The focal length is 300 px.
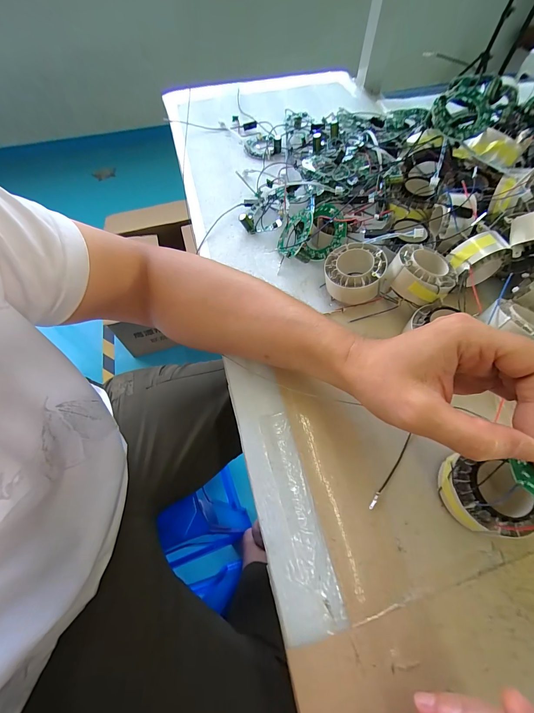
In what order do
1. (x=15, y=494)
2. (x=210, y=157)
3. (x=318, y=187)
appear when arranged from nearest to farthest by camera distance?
(x=15, y=494) < (x=318, y=187) < (x=210, y=157)

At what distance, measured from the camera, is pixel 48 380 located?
0.951 feet

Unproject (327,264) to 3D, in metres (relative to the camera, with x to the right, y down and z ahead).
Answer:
(0.069, -0.104, 0.337)

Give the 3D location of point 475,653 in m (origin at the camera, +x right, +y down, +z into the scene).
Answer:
(0.146, 0.209, 0.208)

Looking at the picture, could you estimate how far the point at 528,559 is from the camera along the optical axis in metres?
0.234

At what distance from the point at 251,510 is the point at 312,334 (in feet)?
2.943

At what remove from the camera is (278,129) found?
0.492 meters

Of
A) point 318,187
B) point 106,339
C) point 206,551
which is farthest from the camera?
point 106,339

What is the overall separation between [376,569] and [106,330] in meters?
1.261

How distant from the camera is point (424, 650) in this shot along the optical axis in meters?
0.210

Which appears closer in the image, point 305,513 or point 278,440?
point 305,513

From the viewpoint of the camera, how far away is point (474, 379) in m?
0.200

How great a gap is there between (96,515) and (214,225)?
15.49 inches

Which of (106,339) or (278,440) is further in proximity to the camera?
(106,339)

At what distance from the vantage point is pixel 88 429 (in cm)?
34.5

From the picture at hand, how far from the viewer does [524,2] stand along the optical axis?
1.567 m

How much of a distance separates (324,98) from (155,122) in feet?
3.824

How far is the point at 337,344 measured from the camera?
0.747ft

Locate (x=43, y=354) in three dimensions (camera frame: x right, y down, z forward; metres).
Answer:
(-0.205, -0.001, 0.272)

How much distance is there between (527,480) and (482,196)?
0.338 m

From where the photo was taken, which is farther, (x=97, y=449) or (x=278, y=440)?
(x=97, y=449)

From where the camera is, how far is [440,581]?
228 millimetres

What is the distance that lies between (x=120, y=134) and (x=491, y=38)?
6.983 feet
